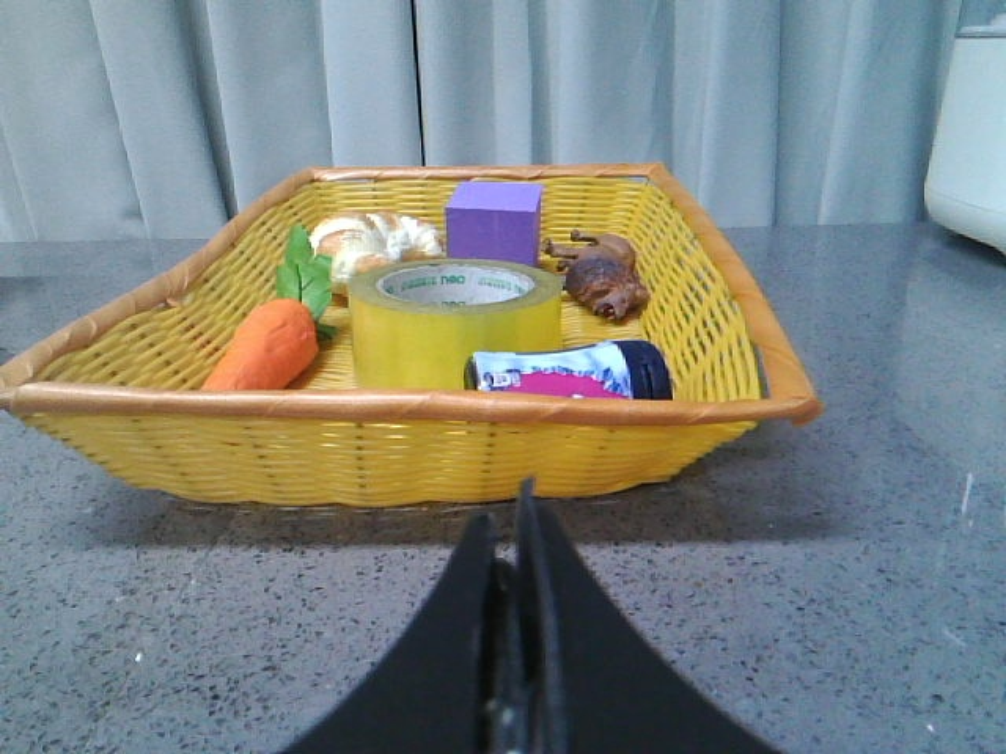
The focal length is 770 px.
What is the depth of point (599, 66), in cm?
71.1
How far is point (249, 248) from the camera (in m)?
0.493
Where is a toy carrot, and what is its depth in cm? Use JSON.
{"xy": [264, 344], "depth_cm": 38.4}
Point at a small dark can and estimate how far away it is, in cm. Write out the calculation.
Pixel: (574, 373)
Opposite edges: (467, 369), (668, 369)
Span in the image = 668 − 467 = 201 px
Actual span ≈ 8.0 cm
Distance from the camera = focal length × actual span ÷ span in the image = 770 × 8.0 ÷ 201 = 30.6 cm
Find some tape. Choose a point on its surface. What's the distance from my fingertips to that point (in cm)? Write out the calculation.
Where the fingertips would meet: pixel (518, 571), depth ≈ 11.7 cm
Tape: pixel (453, 319), depth ≈ 35.3 cm
Ahead = object depth − fingertip depth = 35.3 − 11.7 = 23.6 cm
Right of the fingertips ≈ -2.3 cm
Down from the fingertips ≈ -5.0 cm
Straight-line distance = √(ahead² + right² + down²) = √(23.6² + (-2.3)² + (-5.0)²) = 24.2 cm
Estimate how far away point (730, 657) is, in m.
0.233
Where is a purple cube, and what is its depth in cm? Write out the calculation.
Pixel: (495, 220)
Opposite edges: (445, 220), (539, 224)
Span in the image = √((539 − 445)² + (224 − 220)²) = 94 px
Actual span ≈ 6.2 cm
Distance from the camera = focal length × actual span ÷ span in the image = 770 × 6.2 ÷ 94 = 50.8 cm
